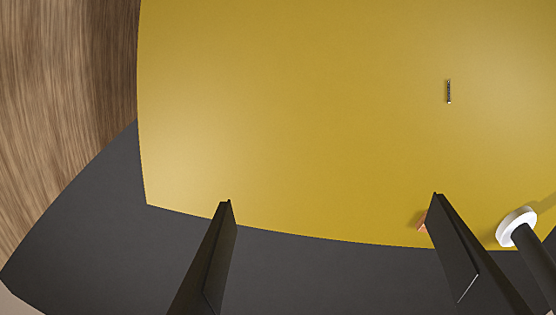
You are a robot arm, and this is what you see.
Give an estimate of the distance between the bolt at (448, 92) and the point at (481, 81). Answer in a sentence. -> I'd say 2.0 inches.
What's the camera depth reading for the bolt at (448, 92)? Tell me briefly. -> Roughly 10.2 inches from the viewpoint.
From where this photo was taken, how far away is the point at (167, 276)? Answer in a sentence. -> The camera is 63.7 inches from the point at (167, 276).
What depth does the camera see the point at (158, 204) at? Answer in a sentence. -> It's about 14.7 inches away.
